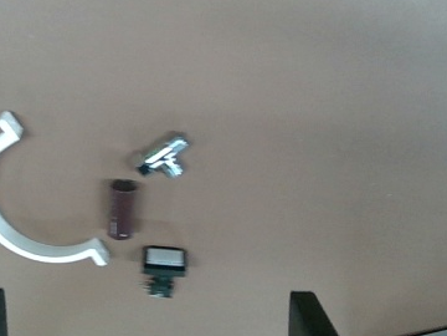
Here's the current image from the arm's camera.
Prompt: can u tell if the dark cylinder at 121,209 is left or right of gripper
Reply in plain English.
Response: For alignment with the dark cylinder at 121,209, the direction of travel is left.

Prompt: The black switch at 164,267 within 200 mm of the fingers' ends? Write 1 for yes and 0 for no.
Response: 0

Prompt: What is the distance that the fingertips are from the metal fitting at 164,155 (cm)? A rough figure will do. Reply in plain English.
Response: Measured at the fingertips, my distance to the metal fitting at 164,155 is 34 cm.

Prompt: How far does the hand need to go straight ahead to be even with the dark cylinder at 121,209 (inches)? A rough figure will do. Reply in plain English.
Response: In the pointing direction, the distance still to close between the jaws and the dark cylinder at 121,209 is 14 in.

